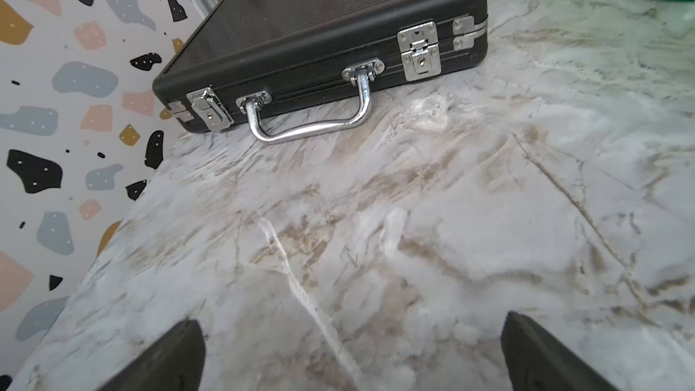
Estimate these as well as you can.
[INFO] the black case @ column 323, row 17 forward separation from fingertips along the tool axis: 21.5 centimeters
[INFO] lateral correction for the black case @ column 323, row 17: Left
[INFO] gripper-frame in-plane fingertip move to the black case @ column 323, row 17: 2.6 centimeters to the left and 6.5 centimeters up
